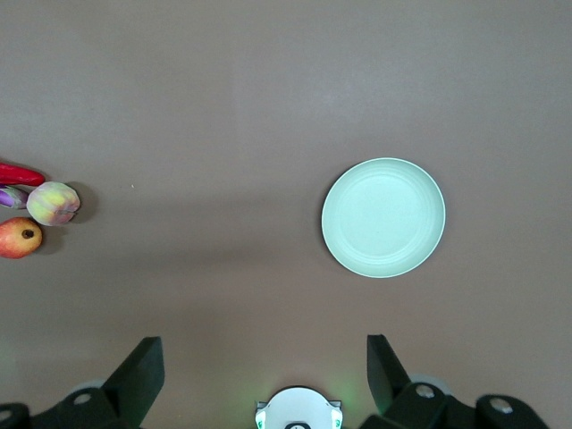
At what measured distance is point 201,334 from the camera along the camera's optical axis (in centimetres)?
71.9

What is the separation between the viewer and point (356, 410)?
749mm

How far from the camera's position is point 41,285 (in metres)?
0.706

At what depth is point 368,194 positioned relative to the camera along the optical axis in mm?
640

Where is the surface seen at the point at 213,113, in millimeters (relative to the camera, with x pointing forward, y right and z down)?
(621, -135, -185)

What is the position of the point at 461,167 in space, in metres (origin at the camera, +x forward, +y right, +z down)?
(0.628, 0.317, -0.088)

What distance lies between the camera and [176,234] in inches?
26.50

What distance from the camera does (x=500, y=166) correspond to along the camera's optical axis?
2.051 feet

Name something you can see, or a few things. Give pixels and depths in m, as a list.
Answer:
- green plate [383,217]: 0.647 m

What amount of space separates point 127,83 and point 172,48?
102 millimetres

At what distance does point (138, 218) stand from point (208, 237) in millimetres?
142

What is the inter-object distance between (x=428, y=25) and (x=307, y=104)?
240 millimetres

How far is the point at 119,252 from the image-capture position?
0.685m

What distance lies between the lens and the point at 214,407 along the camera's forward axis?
2.487ft

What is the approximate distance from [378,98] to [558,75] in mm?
307

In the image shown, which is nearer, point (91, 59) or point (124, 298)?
point (91, 59)

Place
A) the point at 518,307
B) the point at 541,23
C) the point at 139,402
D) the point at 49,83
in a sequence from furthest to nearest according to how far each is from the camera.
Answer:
the point at 518,307 → the point at 49,83 → the point at 541,23 → the point at 139,402
